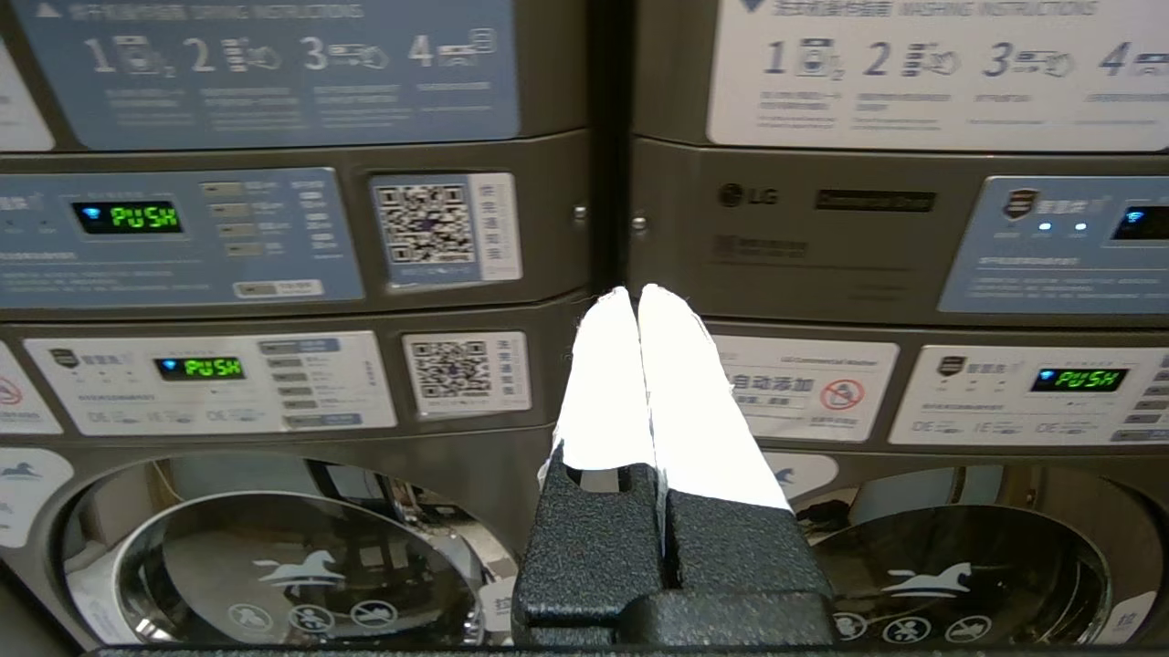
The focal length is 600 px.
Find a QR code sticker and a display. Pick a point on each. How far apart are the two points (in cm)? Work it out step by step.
QR code sticker: at (424, 208), depth: about 42.9 cm
Display: at (128, 217), depth: about 41.8 cm
Offset across the image: about 20.6 cm
Depth offset = 42.9 - 41.8 = 1.1 cm
Distance = sqrt(offset across the image^2 + depth offset^2) = sqrt(20.6^2 + 1.1^2) = 20.6 cm
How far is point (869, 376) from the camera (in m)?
0.481
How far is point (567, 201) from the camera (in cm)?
44.9
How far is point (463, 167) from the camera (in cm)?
41.3
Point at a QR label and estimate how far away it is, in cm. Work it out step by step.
Position in the image: (468, 366)
Edge pixels: (411, 375), (527, 369)
Span in pixels = sqrt((527 - 411)^2 + (375 - 369)^2) = 116 px
Actual span: about 9.9 cm
Depth = focal length * actual span / span in pixels = 600 * 9.9 / 116 = 51.2 cm
